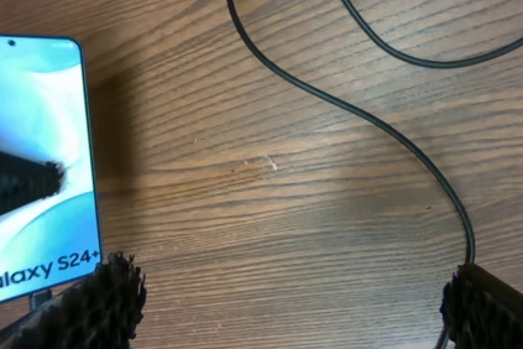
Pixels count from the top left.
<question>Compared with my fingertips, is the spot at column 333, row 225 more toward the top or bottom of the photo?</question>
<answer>Top</answer>
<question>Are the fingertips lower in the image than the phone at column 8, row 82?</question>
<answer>Yes</answer>
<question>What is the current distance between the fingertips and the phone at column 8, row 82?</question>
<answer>Roughly 23.0cm</answer>
